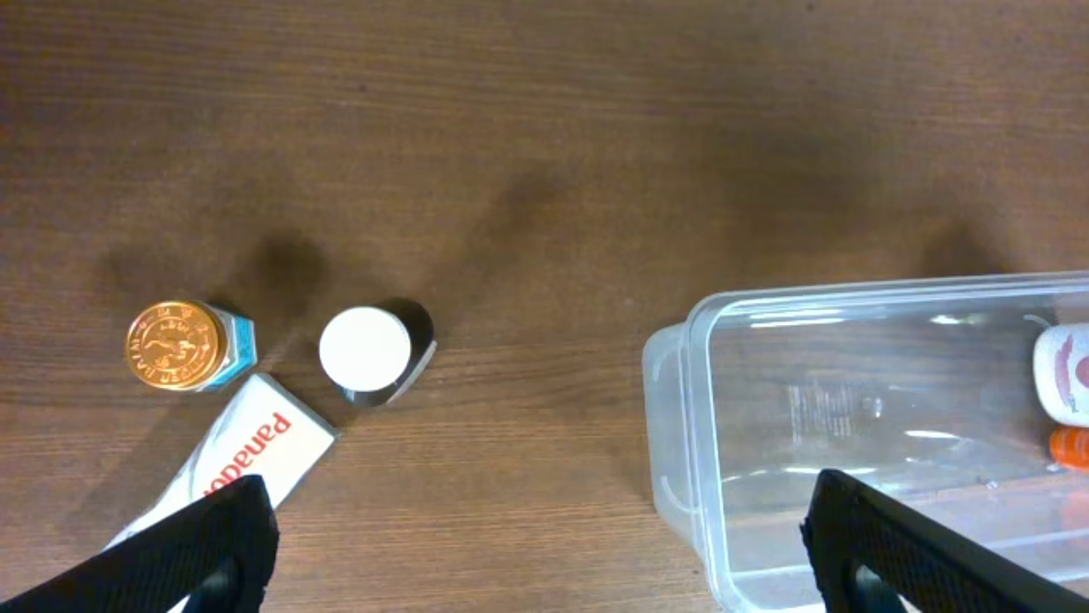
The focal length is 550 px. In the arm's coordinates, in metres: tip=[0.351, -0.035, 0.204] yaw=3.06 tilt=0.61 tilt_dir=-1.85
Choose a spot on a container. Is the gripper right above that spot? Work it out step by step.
Container: at (863, 380)
Where the gripper would land: (490, 420)
Gap right in the picture ≈ 0.231 m
Gap up in the picture ≈ 0.024 m
Picture right, in the arm's axes = (cos(yaw), sin(yaw)) = (cos(3.06), sin(3.06)) = (-0.997, 0.082)
Picture up, in the arm's axes = (-sin(yaw), cos(yaw)) = (-0.082, -0.997)
Move = gap right * picture right + gap up * picture up = 0.231 * (-0.997, 0.082) + 0.024 * (-0.082, -0.997) = (-0.232, -0.005) m
Target = tip + move = (0.351, -0.035) + (-0.232, -0.005) = (0.119, -0.040) m
Length of the move = sqrt((-0.232)^2 + (-0.005)^2) = 0.232 m
Lined up (within 0.02 m)? 0.232 >= 0.02, so no
